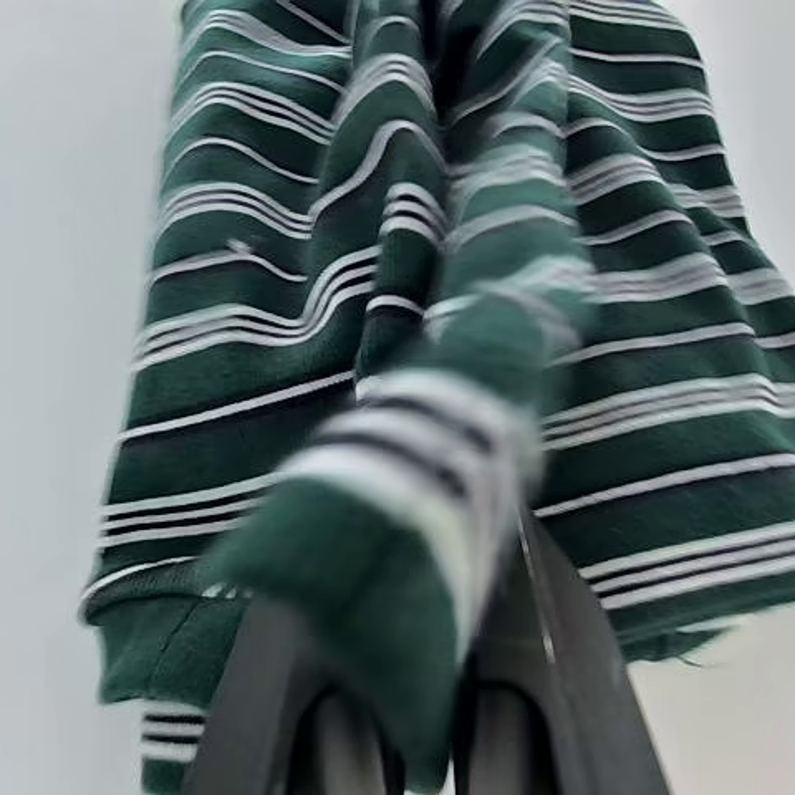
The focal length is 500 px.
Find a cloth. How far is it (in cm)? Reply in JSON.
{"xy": [338, 376], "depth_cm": 10.8}
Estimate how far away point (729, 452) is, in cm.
10.2
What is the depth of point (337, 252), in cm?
11.9
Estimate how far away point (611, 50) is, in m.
0.159
